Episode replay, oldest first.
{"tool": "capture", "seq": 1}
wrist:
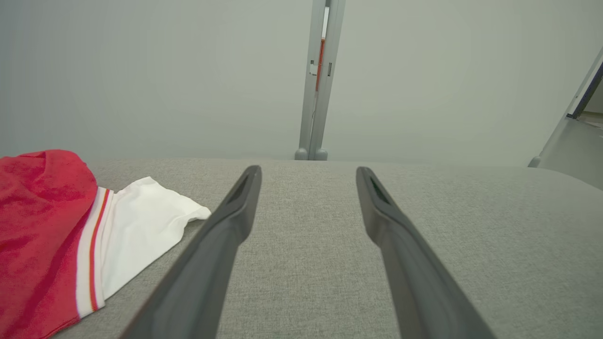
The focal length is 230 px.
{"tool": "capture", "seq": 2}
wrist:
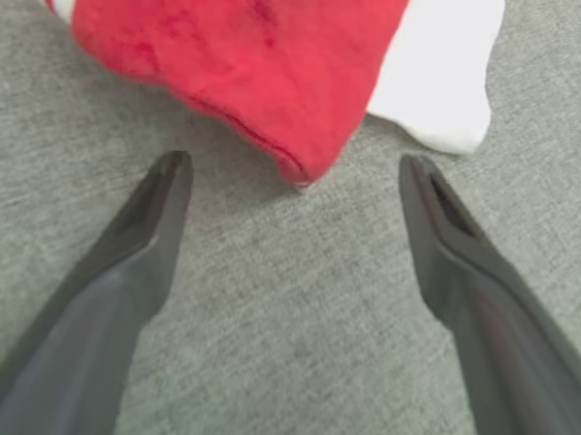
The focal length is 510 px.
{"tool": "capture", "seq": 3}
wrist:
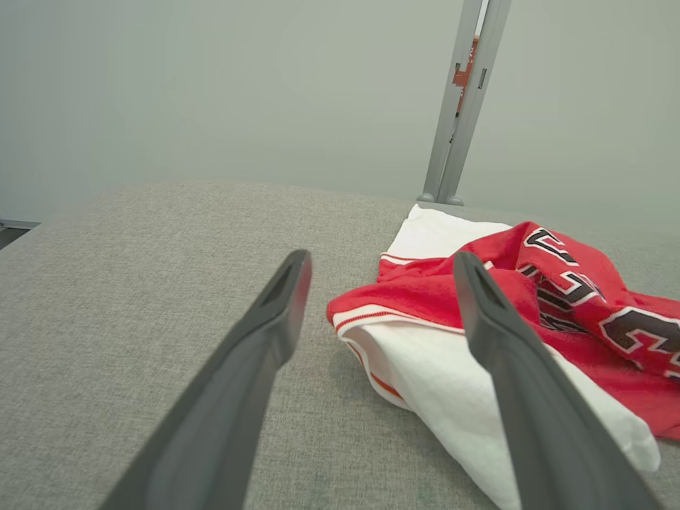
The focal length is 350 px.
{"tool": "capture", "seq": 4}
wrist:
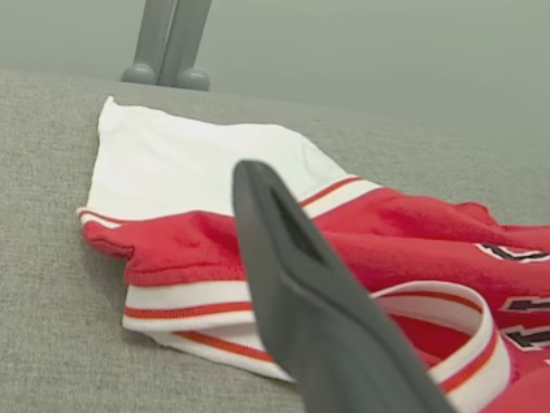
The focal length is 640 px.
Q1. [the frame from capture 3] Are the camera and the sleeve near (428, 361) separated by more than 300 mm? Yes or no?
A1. no

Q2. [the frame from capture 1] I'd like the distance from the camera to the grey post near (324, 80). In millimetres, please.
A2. 633

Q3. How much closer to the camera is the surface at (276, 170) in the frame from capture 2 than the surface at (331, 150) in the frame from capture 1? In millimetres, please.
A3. 639

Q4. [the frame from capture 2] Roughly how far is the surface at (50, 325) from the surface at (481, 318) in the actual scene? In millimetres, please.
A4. 58

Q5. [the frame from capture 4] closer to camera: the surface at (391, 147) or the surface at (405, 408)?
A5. surface at (405, 408)

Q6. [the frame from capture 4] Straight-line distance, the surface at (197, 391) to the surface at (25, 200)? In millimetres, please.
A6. 111

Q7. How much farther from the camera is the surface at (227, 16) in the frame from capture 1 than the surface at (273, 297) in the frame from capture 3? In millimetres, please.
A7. 438

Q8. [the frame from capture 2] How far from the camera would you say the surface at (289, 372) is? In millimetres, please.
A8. 101

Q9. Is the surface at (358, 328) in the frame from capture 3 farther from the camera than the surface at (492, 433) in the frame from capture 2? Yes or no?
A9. yes

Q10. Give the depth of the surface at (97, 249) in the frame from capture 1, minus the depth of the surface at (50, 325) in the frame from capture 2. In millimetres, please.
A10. 134

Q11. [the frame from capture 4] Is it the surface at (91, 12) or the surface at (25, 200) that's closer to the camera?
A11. surface at (25, 200)

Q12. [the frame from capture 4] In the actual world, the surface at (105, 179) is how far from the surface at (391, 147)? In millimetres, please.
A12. 199

